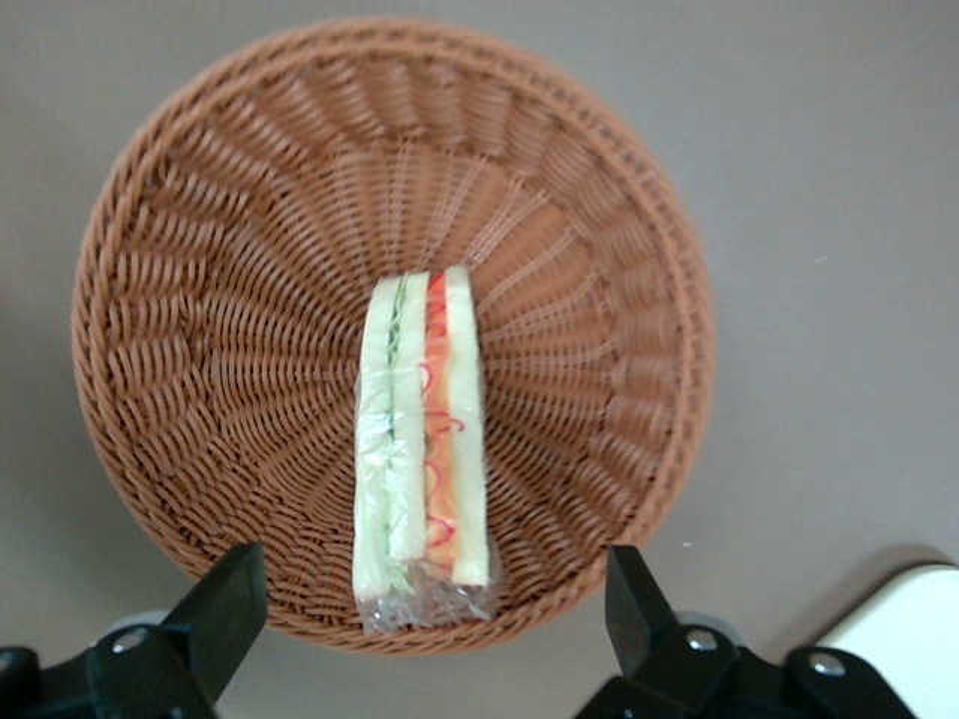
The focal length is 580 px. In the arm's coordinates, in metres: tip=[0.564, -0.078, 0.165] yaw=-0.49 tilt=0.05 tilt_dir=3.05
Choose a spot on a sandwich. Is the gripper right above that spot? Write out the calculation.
Sandwich: at (420, 459)
Where the gripper would land: (458, 474)
Error right in the image ≈ -0.015 m
Error up in the image ≈ 0.005 m
Image right, in the arm's axes = (cos(yaw), sin(yaw)) = (cos(-0.49), sin(-0.49)) = (0.882, -0.471)
Image up, in the arm's axes = (-sin(yaw), cos(yaw)) = (0.471, 0.882)
Move = error right × image right + error up × image up = -0.015 × (0.882, -0.471) + 0.005 × (0.471, 0.882) = (-0.011, 0.011) m
New position = tip + move = (0.564, -0.078) + (-0.011, 0.011) = (0.553, -0.067) m
Length of the move = √((-0.011)² + 0.011²) = 0.016 m
Lined up (within 0.02 m)? 0.016 < 0.02, so yes
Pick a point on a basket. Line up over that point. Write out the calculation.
Basket: at (165, 268)
Where the gripper would land: (458, 474)
Error right in the image ≈ -0.145 m
Error up in the image ≈ 0.079 m
Image right, in the arm's axes = (cos(yaw), sin(yaw)) = (cos(-0.49), sin(-0.49)) = (0.882, -0.471)
Image up, in the arm's axes = (-sin(yaw), cos(yaw)) = (0.471, 0.882)
Move = error right × image right + error up × image up = -0.145 × (0.882, -0.471) + 0.079 × (0.471, 0.882) = (-0.091, 0.138) m
New position = tip + move = (0.564, -0.078) + (-0.091, 0.138) = (0.473, 0.060) m
Length of the move = √((-0.091)² + 0.138²) = 0.165 m
Lined up already (within 0.02 m)? 0.165 ≥ 0.02, so no
